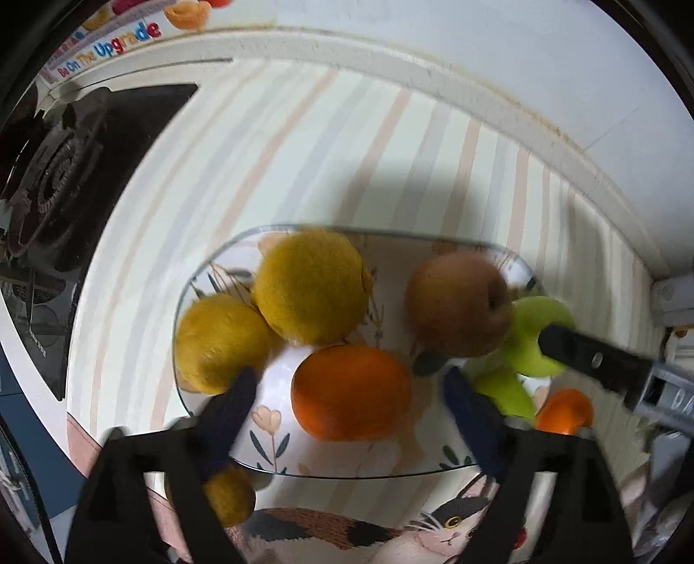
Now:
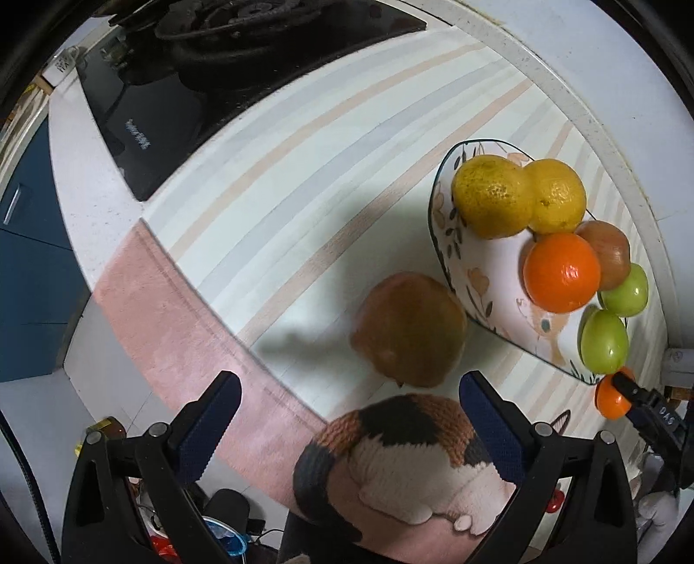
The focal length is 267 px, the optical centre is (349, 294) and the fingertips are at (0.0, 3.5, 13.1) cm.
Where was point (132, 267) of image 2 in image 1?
[79, 445]
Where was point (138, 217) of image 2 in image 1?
[66, 411]
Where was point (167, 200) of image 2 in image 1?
[73, 396]
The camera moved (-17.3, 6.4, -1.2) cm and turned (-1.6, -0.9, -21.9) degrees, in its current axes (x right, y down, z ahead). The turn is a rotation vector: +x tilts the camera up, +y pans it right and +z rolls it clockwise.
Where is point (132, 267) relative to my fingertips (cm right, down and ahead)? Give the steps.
Match in image 1: (79, 445)
Lens distortion: too large to triangulate
Estimated depth ~ 16.2 cm
Right of the camera ~ -17.6 cm
Down from the camera ~ -2.3 cm
From the fingertips = (right, down, depth) - fingertips = (-17.6, -2.3, 16.2) - (0.0, 3.5, 13.1) = (-17.6, -5.8, 3.1) cm
Between the fingers? no
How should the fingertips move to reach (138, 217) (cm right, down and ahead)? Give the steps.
Match in image 1: (66, 411)
Lens distortion: too large to triangulate
Estimated depth ~ 16.5 cm
Right of the camera ~ -17.7 cm
Down from the camera ~ -6.5 cm
From the fingertips = (right, down, depth) - fingertips = (-17.7, -6.5, 16.5) - (0.0, 3.5, 13.1) = (-17.7, -10.0, 3.4) cm
Between the fingers? no
